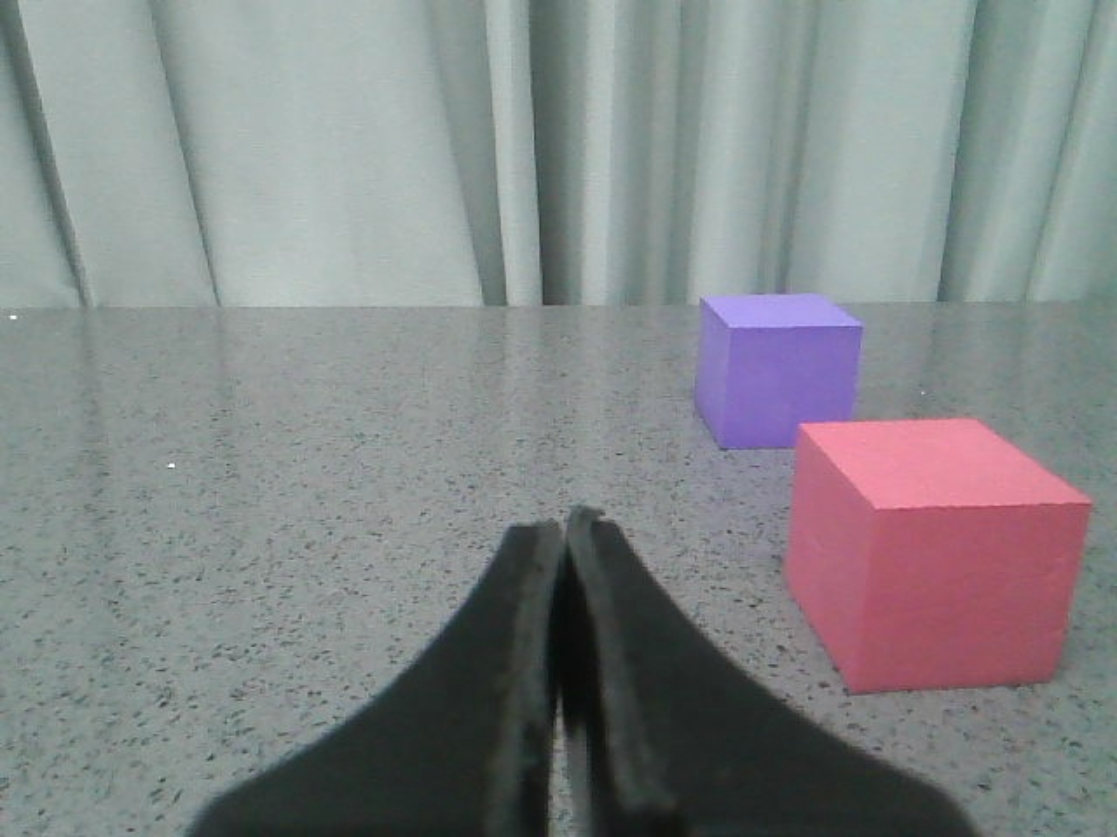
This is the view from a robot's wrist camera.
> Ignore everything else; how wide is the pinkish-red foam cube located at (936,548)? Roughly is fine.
9 centimeters
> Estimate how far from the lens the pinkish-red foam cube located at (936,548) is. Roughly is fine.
Estimated at 23 centimeters.
